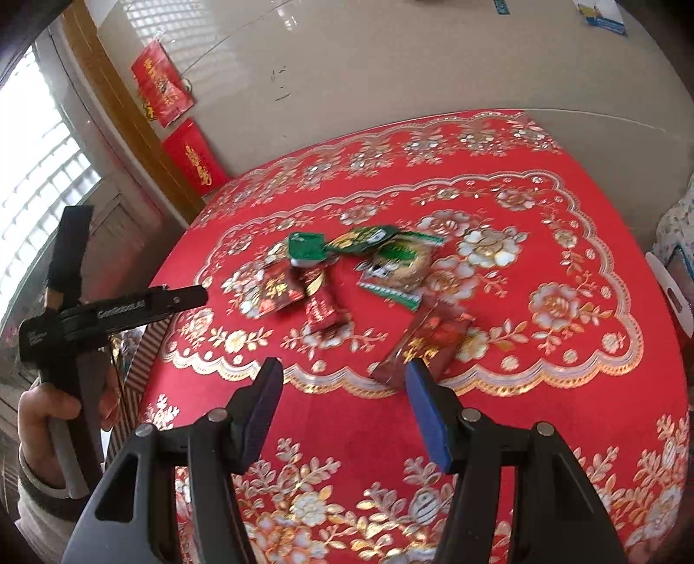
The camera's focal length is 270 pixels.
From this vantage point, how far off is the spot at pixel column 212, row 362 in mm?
273 millimeters
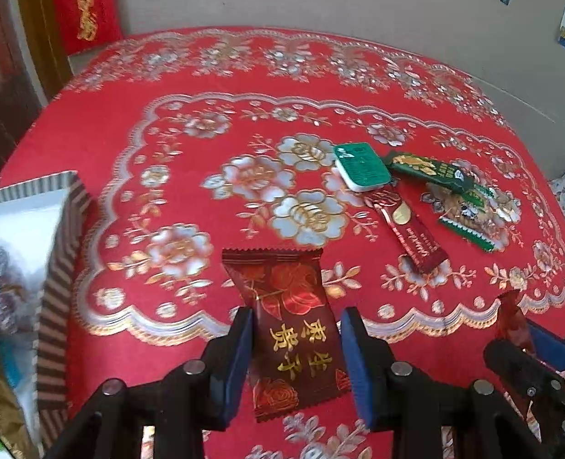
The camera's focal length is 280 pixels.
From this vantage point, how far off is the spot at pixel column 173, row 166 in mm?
240 millimeters
